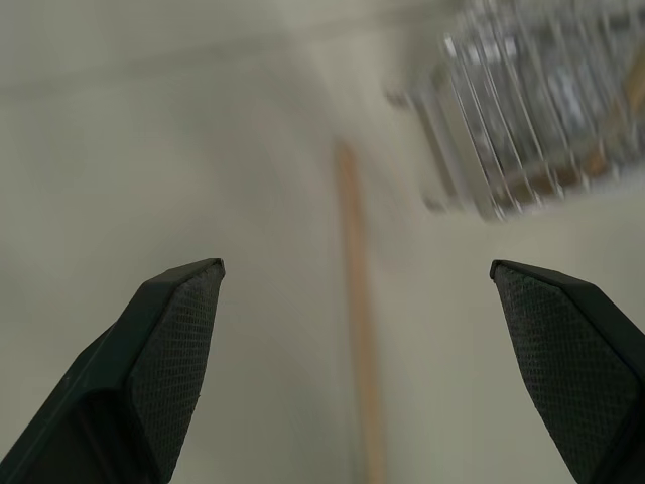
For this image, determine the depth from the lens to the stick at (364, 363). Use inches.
Its depth is about 6.3 in.
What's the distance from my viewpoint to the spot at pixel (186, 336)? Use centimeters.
7.8 cm or so.
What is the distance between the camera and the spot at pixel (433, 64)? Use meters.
Approximately 0.188 m.
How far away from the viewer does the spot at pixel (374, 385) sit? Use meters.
0.158 m, roughly.
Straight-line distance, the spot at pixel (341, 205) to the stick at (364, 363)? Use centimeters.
Close to 6.5 cm.
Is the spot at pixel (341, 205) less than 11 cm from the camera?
no
